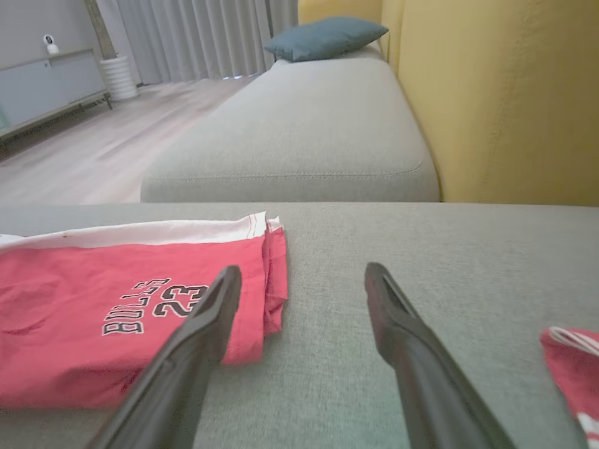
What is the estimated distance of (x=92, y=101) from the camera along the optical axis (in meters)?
2.969

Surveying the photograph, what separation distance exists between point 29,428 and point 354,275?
229mm

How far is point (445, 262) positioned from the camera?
244 millimetres

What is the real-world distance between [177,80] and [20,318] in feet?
13.607

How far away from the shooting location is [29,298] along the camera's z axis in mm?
209

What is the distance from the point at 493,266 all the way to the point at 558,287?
0.044 metres

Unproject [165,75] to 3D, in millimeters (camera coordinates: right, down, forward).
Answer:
(-1586, -1752, 3726)

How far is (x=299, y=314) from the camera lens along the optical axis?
0.210 meters

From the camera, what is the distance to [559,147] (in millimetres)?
372

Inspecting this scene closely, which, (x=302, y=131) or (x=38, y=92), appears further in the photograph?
(x=38, y=92)

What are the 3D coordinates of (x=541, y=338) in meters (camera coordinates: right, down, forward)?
(0.141, 0.067, 0.171)

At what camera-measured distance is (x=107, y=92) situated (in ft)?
9.243

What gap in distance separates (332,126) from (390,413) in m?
0.544

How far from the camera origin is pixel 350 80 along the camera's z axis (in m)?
0.968

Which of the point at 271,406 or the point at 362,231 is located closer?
the point at 271,406

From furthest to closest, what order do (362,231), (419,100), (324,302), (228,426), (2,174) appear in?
(2,174) > (419,100) > (362,231) > (324,302) > (228,426)

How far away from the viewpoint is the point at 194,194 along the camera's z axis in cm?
55.7

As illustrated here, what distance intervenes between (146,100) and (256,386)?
3.405 metres

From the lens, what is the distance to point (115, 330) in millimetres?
179

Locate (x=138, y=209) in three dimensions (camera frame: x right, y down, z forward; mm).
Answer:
(-212, -20, 406)

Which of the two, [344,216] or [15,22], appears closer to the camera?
[344,216]

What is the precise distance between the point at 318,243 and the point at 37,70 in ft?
9.380

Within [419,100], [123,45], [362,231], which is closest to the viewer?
[362,231]
